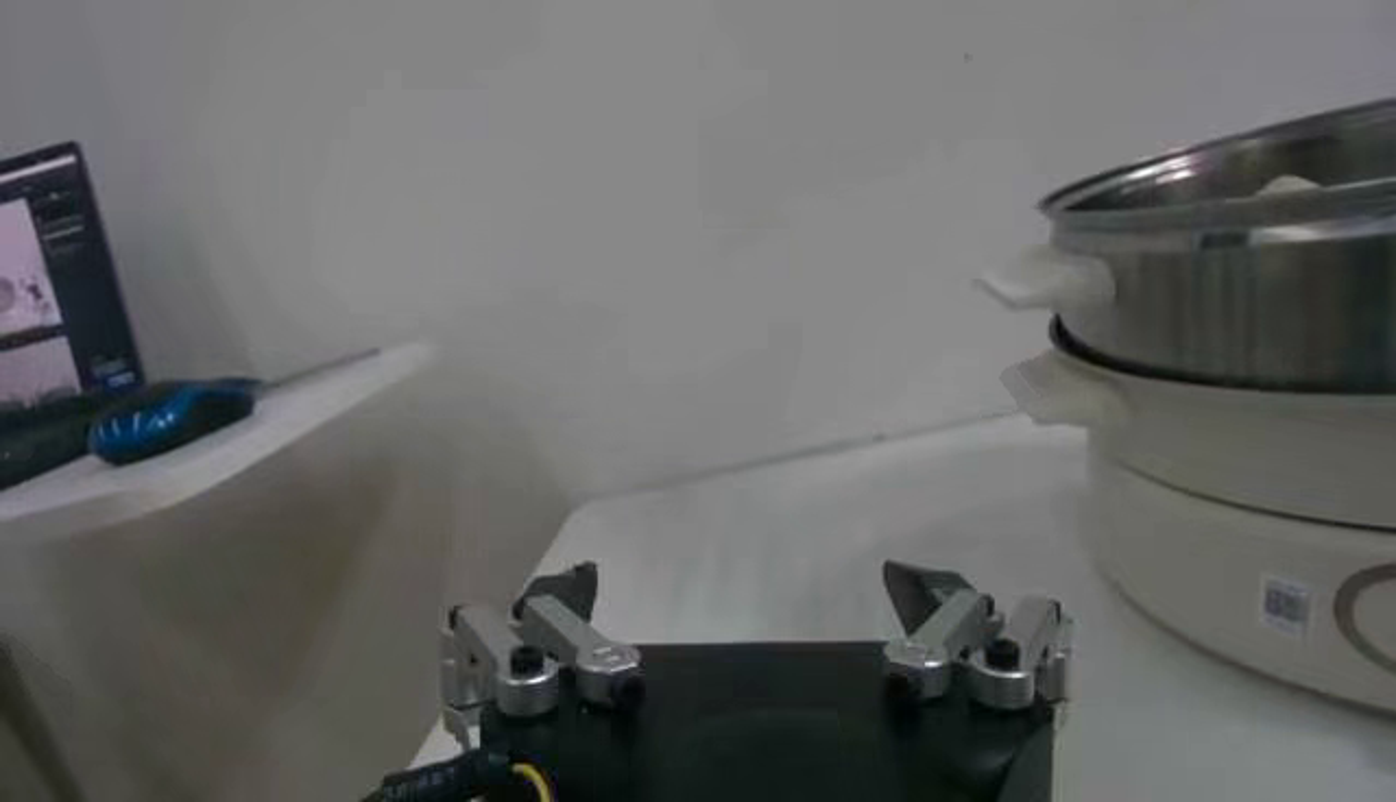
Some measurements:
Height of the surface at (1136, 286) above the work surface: 18.6 centimeters
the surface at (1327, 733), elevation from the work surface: 0.0 centimeters
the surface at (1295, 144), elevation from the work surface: 20.5 centimeters
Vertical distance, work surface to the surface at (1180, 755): 0.0 centimeters
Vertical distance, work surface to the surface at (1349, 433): 13.1 centimeters
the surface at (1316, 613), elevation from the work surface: 5.2 centimeters
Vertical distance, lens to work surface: 27.0 centimeters
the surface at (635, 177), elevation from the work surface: 30.0 centimeters
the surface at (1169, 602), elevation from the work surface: 2.8 centimeters
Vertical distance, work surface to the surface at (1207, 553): 6.4 centimeters
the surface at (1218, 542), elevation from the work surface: 7.1 centimeters
